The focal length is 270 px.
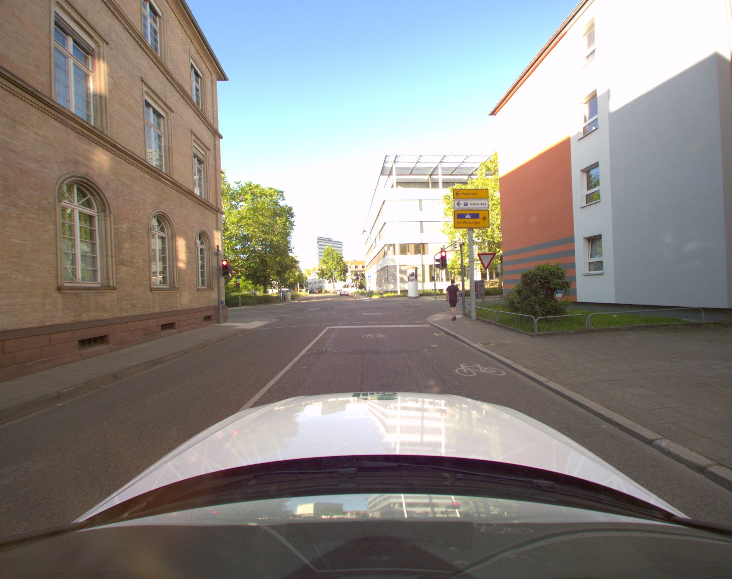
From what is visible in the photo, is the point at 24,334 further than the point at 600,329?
No

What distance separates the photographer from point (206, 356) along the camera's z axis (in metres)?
7.39

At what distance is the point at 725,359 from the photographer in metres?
4.64

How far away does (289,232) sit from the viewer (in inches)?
1417

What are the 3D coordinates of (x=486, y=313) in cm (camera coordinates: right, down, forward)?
(491, 108, 1162)

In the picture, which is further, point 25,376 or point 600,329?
point 600,329

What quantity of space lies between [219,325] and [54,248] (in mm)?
7685

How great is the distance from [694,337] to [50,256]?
14630mm

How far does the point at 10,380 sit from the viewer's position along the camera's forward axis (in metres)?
5.23

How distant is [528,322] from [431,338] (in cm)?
303

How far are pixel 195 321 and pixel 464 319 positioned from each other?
38.6ft

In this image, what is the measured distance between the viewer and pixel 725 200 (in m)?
7.21

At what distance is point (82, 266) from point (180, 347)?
10.3ft

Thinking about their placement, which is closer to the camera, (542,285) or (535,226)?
(542,285)

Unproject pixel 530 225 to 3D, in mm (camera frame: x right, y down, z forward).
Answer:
(8472, -3265, 14563)

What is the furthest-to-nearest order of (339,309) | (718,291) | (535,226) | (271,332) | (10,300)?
(339,309) → (535,226) → (271,332) → (718,291) → (10,300)

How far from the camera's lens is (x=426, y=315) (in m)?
15.4

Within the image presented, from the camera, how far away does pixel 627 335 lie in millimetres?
6850

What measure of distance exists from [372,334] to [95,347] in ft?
25.1

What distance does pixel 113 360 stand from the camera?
6675 millimetres

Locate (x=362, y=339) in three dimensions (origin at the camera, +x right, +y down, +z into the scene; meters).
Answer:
(-0.27, 1.57, 8.49)

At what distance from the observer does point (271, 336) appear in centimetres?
1011

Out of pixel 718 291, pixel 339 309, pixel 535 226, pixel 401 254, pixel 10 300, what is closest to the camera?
pixel 10 300
